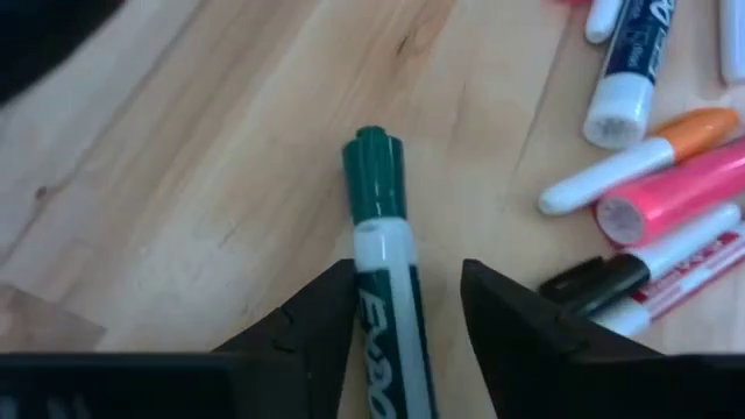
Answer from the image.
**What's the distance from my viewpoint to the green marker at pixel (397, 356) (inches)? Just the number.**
3.6

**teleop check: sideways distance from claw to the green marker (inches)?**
0.2 left

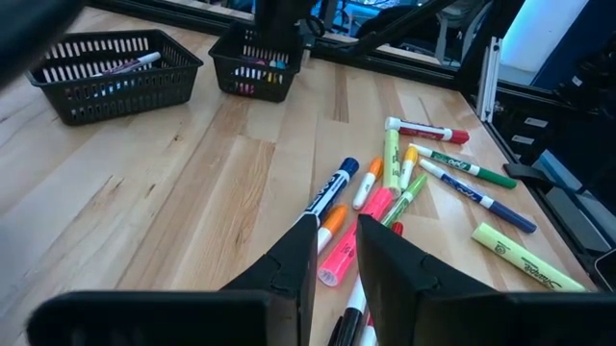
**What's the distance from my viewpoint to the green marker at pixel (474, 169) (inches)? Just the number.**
14.9

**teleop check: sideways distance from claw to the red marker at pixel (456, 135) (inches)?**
7.5 right

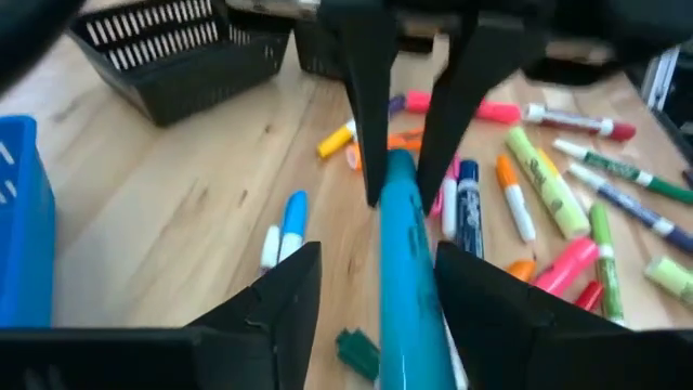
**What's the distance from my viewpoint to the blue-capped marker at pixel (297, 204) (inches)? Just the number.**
9.4

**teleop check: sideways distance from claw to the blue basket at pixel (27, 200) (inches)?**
6.2 left

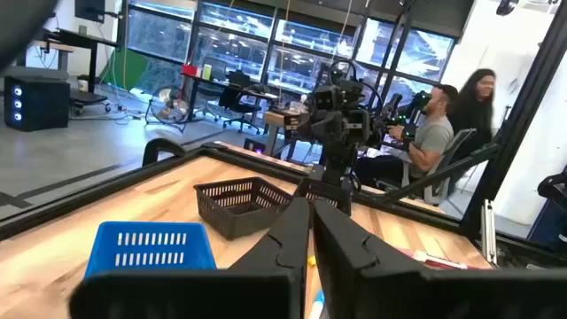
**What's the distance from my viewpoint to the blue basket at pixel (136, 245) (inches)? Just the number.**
12.6

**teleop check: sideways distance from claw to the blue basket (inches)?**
7.0 left

